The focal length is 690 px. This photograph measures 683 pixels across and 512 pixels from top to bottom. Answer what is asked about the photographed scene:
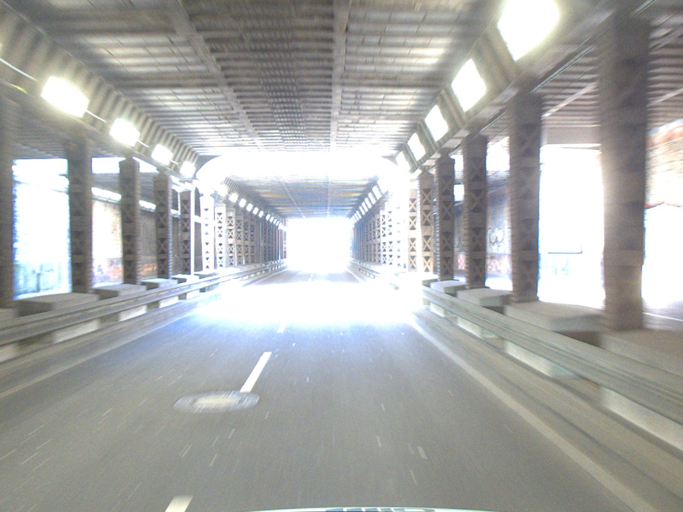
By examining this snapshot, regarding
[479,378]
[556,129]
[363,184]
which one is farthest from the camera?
[363,184]

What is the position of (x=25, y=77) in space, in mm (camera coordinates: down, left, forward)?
(-2569, 4768, 10397)

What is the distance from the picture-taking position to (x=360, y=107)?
16.0 metres

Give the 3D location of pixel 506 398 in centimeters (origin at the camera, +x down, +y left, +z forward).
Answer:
(149, -182, 760)

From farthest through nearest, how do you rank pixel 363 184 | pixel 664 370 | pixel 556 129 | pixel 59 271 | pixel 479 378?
pixel 363 184, pixel 59 271, pixel 556 129, pixel 479 378, pixel 664 370

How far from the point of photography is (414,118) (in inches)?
687

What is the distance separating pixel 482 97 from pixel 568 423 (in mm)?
6914

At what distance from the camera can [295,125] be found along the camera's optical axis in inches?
725

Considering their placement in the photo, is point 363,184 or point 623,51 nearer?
point 623,51

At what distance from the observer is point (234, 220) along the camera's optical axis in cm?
3503

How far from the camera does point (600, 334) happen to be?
7578mm

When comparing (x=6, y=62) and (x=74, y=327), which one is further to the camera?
(x=74, y=327)

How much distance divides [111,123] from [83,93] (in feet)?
6.12

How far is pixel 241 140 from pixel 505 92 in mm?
11182

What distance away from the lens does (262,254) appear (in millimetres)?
50604

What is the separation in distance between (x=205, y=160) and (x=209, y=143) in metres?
2.95

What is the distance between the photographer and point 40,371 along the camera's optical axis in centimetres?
913

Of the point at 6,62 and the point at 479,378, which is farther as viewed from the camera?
the point at 6,62

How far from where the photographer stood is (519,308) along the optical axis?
9122 millimetres

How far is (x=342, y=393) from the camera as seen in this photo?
25.2 ft

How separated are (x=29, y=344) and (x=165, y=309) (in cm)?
759

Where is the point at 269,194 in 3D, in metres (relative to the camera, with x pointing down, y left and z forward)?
(-3.36, 4.13, 39.71)

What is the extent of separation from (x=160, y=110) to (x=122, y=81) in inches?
102
